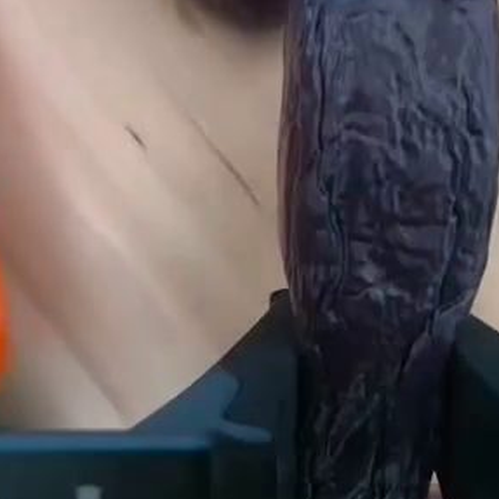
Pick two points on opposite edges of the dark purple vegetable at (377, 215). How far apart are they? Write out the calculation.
Physical size ≈ 2.8 cm
Edges: (282, 215), (492, 215)
Size in pixels = 492 - 282 = 210 px
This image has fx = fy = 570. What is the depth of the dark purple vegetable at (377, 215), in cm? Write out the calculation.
Distance = focal length · physical size / size in pixels = 570 · 2.8 / 210 = 7.6 cm
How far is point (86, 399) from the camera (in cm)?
12.9
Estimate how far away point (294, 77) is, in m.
0.07
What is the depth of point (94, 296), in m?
0.13
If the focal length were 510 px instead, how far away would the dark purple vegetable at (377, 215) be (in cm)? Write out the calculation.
Distance = focal length · physical size / size in pixels = 510 · 2.8 / 210 = 6.8 cm
